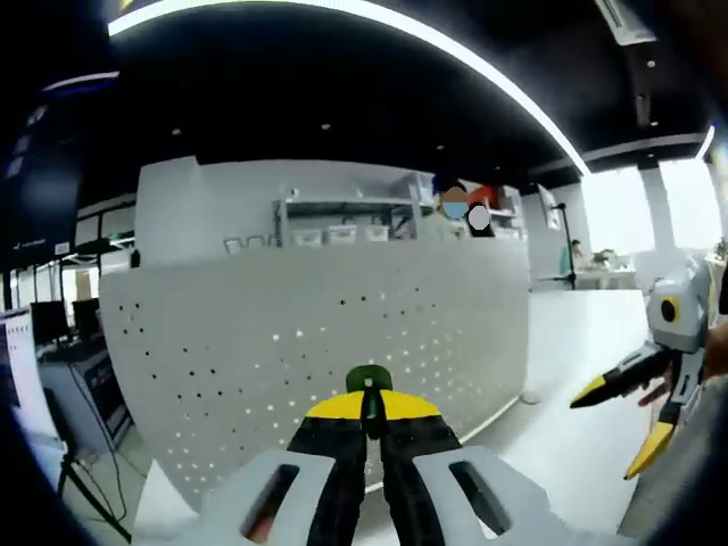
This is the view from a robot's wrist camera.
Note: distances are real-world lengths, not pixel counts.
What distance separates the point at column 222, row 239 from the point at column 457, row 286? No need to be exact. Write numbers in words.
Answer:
Two hundred sixty-three centimetres
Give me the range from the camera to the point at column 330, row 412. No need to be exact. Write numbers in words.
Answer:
Eight centimetres
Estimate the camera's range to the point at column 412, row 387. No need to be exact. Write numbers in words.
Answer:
Thirty centimetres
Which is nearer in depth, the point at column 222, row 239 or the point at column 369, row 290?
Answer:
The point at column 369, row 290
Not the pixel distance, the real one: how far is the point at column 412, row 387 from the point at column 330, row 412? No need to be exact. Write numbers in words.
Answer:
Twenty-five centimetres
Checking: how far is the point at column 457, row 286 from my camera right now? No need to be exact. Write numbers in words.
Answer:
Thirty-four centimetres
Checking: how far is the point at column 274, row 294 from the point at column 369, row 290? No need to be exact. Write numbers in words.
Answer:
Eleven centimetres
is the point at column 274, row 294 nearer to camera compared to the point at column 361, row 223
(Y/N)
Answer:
Y
